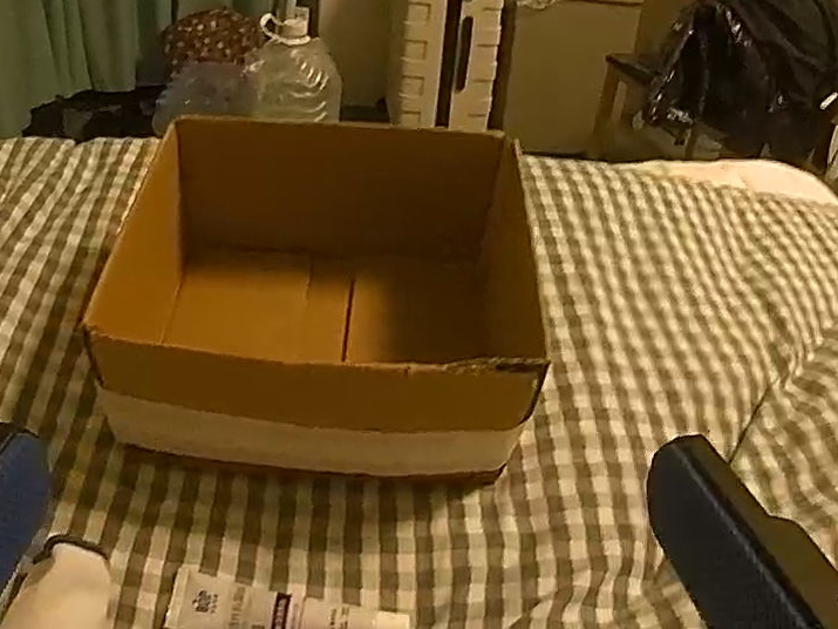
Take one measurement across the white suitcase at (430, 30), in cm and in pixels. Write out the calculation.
Actual size ~ 29.1 cm
Endpoints: (393, 28), (500, 36)
Apparent size = sqrt((500 - 393)**2 + (36 - 28)**2) = 107 px
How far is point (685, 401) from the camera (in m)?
0.409
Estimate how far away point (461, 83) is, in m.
1.954
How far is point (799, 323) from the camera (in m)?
0.478
